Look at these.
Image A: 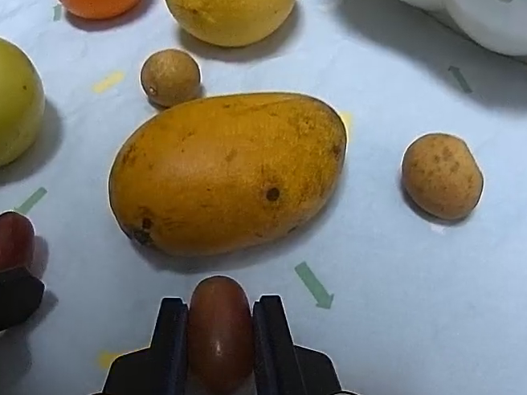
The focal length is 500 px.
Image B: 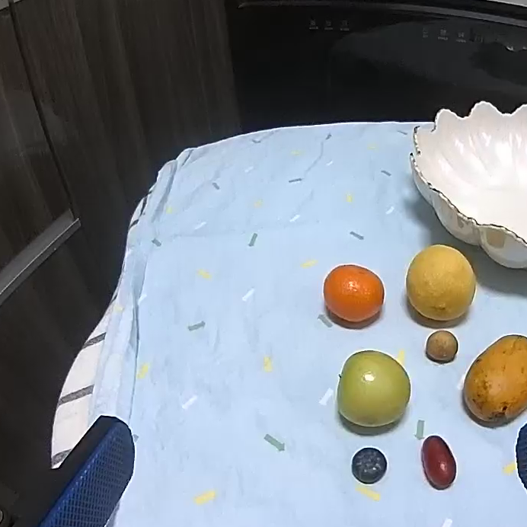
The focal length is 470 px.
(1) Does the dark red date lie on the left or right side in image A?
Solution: left
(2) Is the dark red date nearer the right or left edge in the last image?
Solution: right
